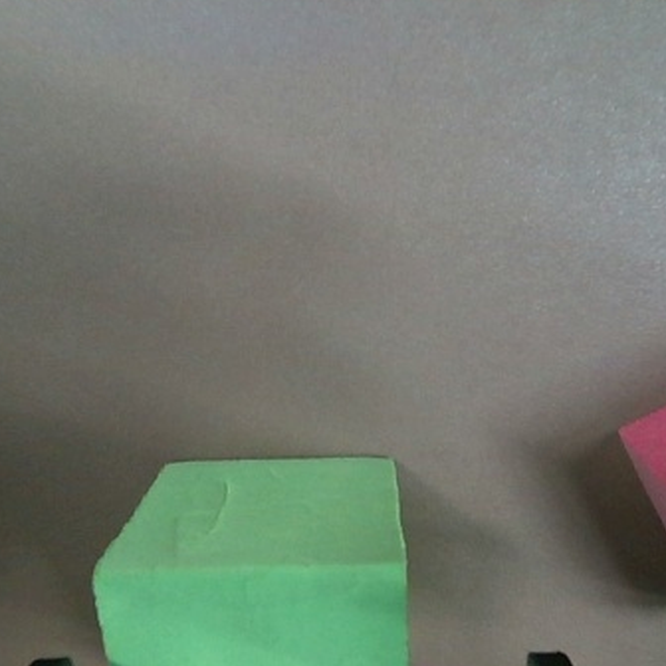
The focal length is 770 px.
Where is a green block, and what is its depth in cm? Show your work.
Location: (250, 589)
Endpoints: (108, 651), (405, 640)
Size in the image = √((405 - 108)² + (651 - 640)²) = 297 px
Actual size ≈ 5.7 cm
Distance from the camera = focal length × actual size / size in the image = 770 × 5.7 / 297 = 14.8 cm
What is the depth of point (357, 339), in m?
0.191
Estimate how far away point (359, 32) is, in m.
0.173
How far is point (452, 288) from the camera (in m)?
0.187
